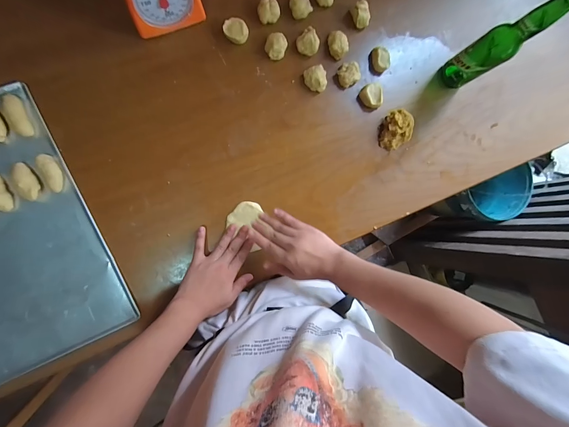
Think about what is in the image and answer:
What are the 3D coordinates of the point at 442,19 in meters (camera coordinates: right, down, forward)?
(0.344, -0.421, 0.594)

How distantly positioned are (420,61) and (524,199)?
2.652ft

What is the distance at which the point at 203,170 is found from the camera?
20.34 inches

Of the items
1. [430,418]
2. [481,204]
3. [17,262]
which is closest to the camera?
[430,418]

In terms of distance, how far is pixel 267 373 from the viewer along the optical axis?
272 mm

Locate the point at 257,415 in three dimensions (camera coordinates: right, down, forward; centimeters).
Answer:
(-2.2, 16.5, 22.3)

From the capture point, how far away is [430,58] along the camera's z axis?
58.7 centimetres

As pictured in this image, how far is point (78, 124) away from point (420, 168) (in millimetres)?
663

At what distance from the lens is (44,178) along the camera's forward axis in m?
0.457

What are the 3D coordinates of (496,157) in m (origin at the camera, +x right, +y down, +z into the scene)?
(0.483, -0.126, 0.620)

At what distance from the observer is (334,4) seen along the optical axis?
54.6cm

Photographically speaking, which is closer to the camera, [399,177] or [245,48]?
[245,48]

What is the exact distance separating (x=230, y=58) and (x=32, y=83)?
341 mm

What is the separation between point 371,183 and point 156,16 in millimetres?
497

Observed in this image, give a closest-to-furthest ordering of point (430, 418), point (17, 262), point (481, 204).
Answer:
point (430, 418), point (17, 262), point (481, 204)

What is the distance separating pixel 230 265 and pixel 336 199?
0.248 m

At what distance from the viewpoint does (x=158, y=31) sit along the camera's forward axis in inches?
19.25

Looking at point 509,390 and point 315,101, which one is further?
point 315,101

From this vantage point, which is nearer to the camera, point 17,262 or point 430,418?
point 430,418

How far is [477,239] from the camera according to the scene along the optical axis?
3.382 feet

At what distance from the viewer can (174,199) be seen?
50.6 centimetres

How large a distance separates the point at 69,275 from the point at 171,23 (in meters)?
0.479

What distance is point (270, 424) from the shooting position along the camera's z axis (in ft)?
0.666
